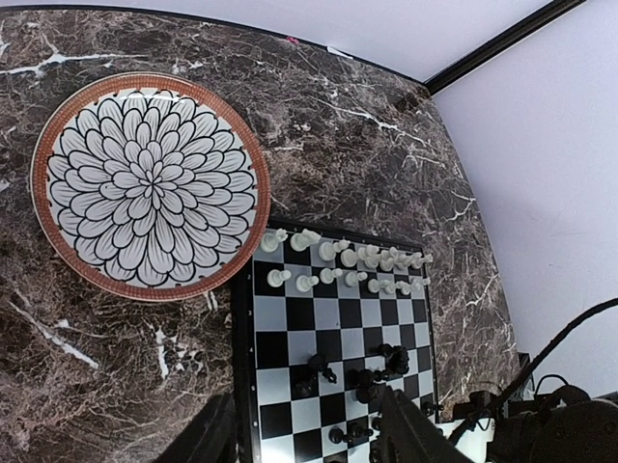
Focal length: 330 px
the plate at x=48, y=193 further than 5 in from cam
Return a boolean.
True
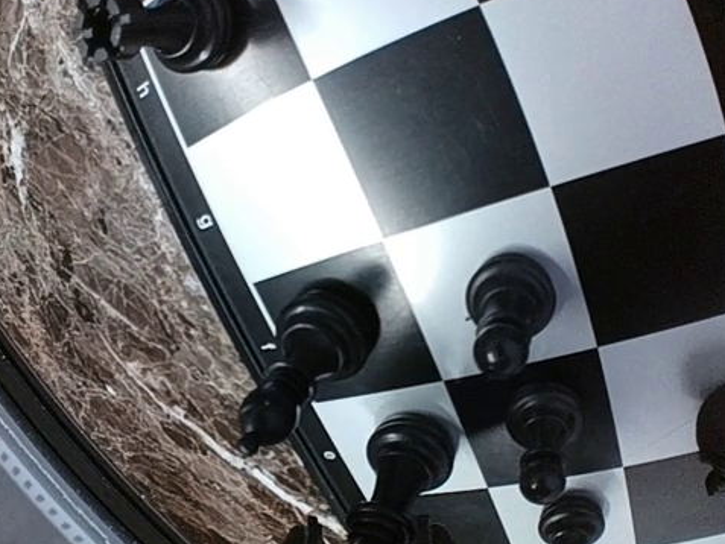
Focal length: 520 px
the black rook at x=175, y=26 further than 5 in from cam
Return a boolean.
False
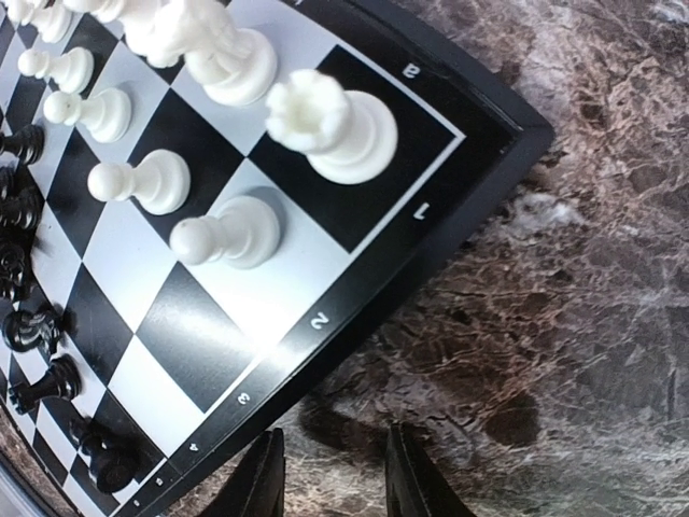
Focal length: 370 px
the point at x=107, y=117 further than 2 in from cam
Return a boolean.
True
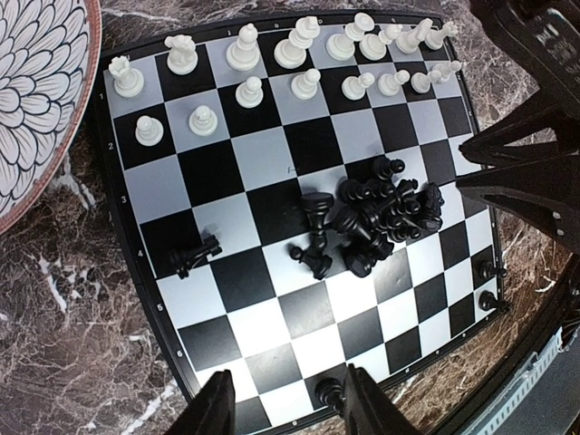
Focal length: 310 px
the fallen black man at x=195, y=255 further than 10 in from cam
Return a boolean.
False
